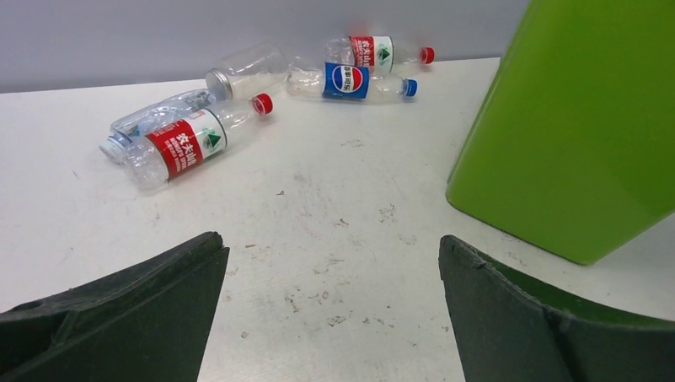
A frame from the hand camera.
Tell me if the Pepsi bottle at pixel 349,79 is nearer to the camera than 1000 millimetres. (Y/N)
Y.
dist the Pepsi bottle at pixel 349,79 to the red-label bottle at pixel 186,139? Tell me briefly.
The distance is about 292 millimetres.
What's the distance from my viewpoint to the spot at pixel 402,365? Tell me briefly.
Depth: 389 millimetres.
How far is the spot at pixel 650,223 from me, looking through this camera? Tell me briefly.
That's 399 millimetres.
